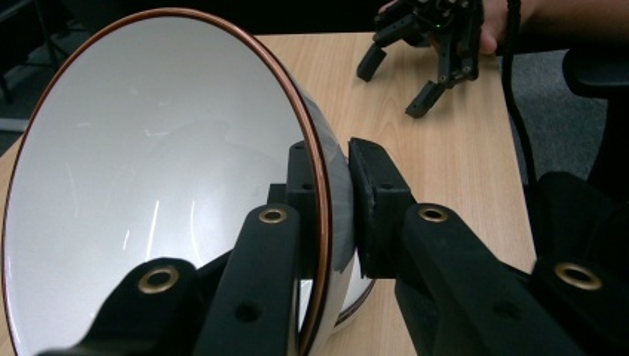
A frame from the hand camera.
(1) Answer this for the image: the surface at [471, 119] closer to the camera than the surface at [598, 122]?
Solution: yes
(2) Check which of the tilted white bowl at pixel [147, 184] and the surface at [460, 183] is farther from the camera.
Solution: the surface at [460, 183]
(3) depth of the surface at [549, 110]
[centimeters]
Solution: 108.0 cm
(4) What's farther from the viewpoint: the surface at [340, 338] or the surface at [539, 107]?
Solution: the surface at [539, 107]
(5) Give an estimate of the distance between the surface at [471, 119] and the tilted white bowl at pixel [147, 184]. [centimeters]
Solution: 31.0 cm
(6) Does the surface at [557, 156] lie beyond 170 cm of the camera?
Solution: no
